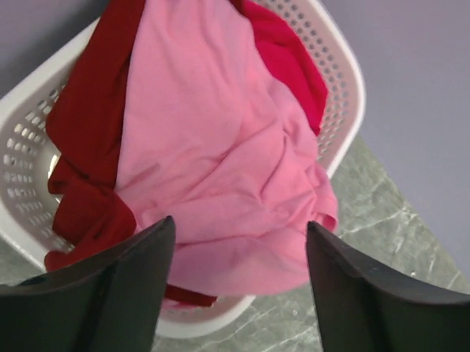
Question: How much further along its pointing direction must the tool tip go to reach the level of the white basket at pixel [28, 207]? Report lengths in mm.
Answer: 52

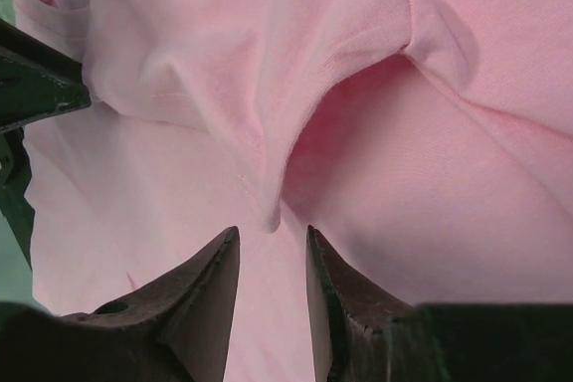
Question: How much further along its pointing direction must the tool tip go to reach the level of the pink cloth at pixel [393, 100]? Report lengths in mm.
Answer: 33

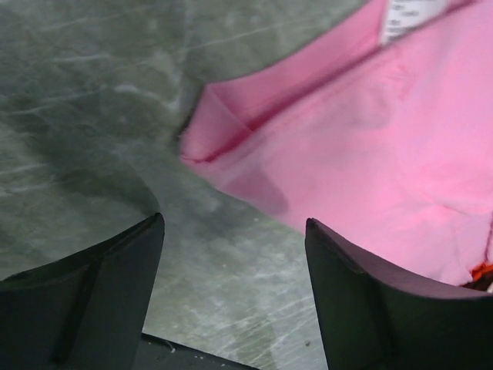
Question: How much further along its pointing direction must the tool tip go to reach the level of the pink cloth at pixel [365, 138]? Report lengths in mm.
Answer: 44

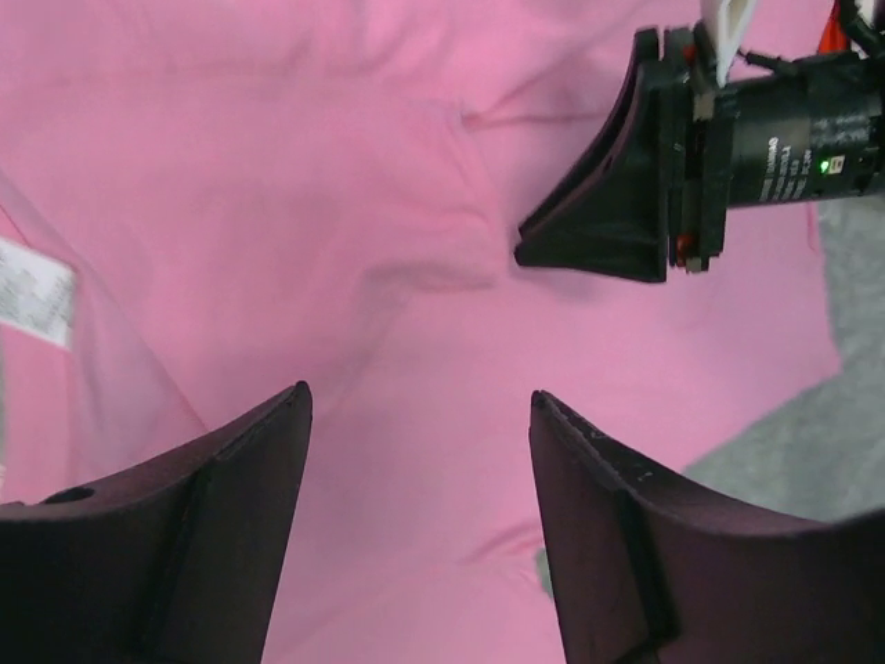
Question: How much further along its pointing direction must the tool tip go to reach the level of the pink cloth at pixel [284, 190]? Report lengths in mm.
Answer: 136

